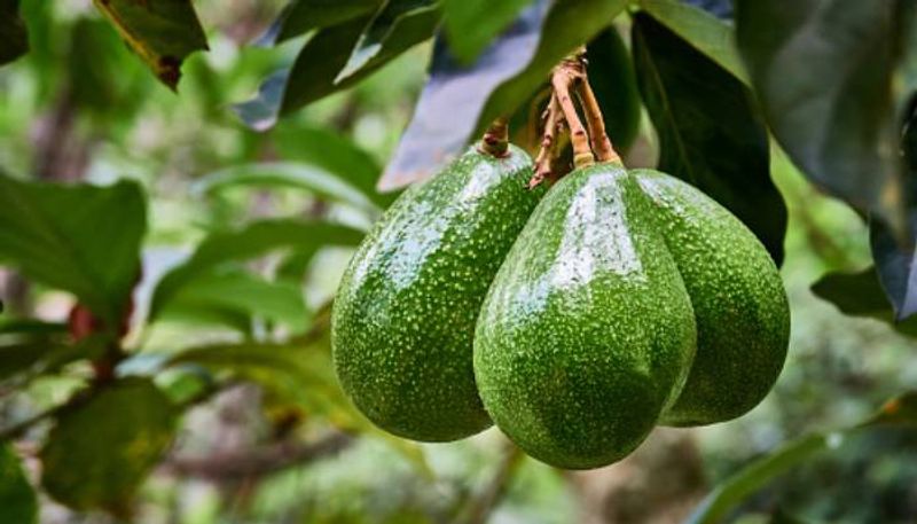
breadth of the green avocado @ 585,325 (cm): 7.8
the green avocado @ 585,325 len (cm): 11.2
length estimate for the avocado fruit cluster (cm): 17.3
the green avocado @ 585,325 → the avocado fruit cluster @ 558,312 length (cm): 1.2
